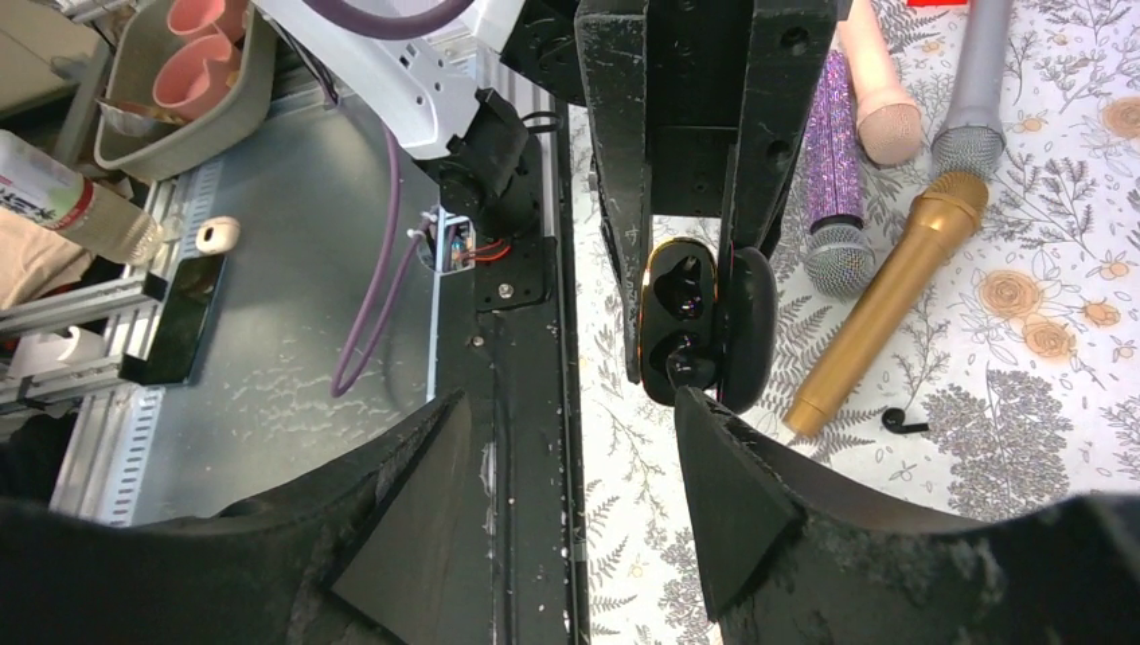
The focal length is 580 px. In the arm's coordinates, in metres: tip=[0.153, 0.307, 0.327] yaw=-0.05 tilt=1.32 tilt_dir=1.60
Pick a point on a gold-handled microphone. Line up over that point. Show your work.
Gold-handled microphone: pixel (948, 208)
Spot straight below the gripper: (703, 528)
Gap right in the image ≈ 0.202 m
Gap up in the image ≈ 0.213 m
Image right, in the arm's axes = (cos(yaw), sin(yaw)) = (cos(-0.05), sin(-0.05)) = (0.999, -0.050)
Image up, in the arm's axes = (-sin(yaw), cos(yaw)) = (0.050, 0.999)
Move = gap right × image right + gap up × image up = 0.202 × (0.999, -0.050) + 0.213 × (0.050, 0.999) = (0.212, 0.203) m
New position = tip + move = (0.153, 0.307) + (0.212, 0.203) = (0.365, 0.510) m
Distance to move = √(0.212² + 0.203²) = 0.294 m
Lined up already (within 0.02 m)? 0.294 ≥ 0.02, so no
